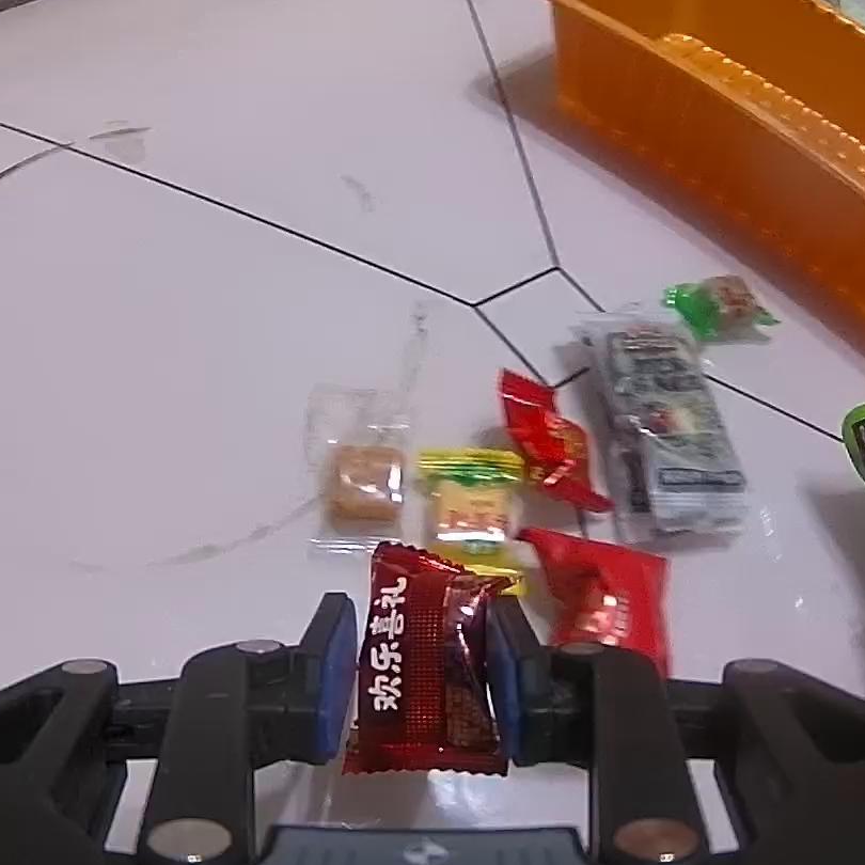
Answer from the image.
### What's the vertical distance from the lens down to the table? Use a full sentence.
The camera is 220mm above the table.

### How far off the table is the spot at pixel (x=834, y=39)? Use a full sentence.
Relative to the table, the height of the spot at pixel (x=834, y=39) is 51mm.

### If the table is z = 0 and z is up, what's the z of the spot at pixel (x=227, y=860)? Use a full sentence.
Relative to the table, the height of the spot at pixel (x=227, y=860) is 149mm.

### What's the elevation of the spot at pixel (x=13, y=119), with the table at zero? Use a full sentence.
Relative to the table, the height of the spot at pixel (x=13, y=119) is 0mm.

